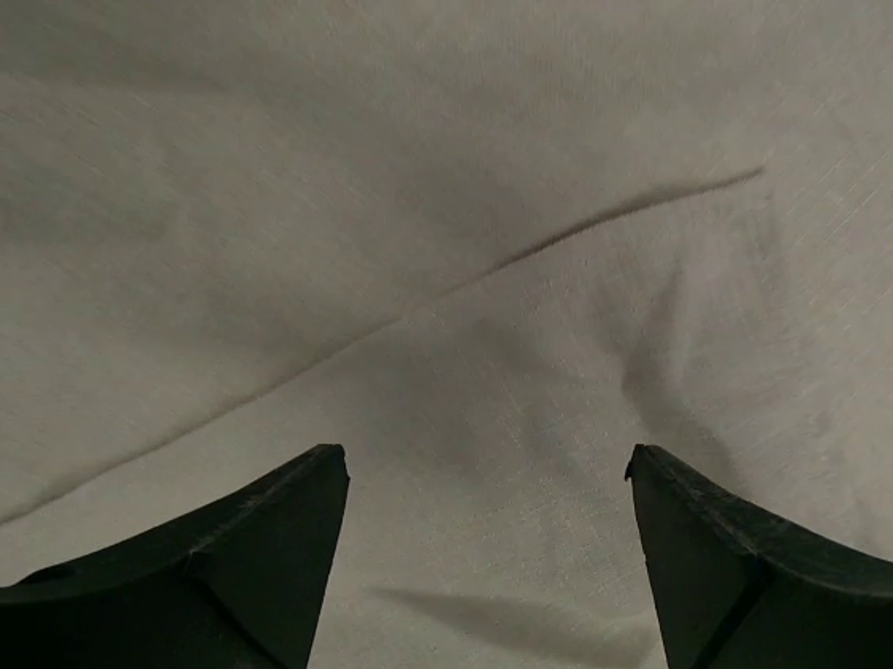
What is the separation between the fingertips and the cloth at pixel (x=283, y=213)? It's 3.4 in.
